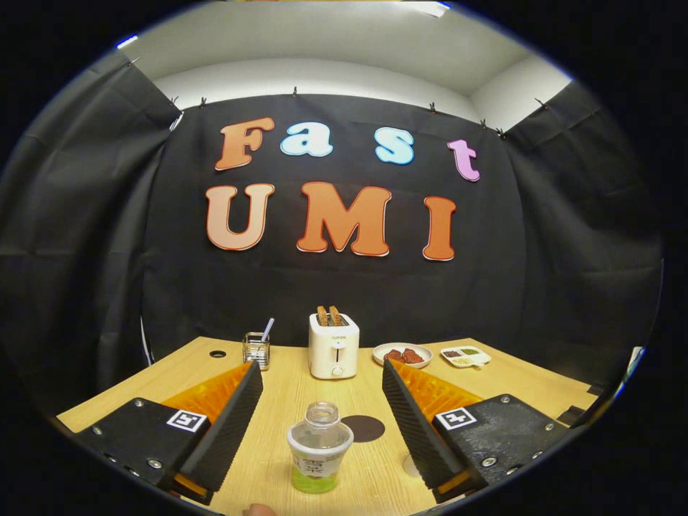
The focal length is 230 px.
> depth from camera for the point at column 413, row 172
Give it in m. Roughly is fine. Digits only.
0.97
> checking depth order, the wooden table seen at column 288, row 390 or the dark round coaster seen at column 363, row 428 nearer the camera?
dark round coaster
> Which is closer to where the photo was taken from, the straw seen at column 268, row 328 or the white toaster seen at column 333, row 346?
white toaster
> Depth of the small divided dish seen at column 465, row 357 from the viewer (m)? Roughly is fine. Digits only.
0.64
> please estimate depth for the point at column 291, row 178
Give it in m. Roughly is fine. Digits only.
0.89
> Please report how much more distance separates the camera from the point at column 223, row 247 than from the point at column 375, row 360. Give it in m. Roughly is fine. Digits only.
0.19
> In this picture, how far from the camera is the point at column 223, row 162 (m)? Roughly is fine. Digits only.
0.87
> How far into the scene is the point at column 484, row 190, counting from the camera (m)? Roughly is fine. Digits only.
1.04
